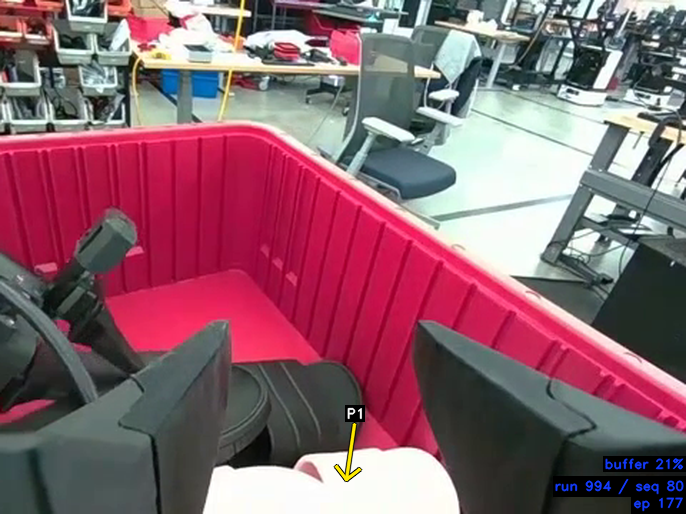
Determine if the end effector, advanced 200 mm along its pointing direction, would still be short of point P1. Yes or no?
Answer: no
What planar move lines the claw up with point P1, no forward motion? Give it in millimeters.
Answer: 42 mm right / 223 mm down
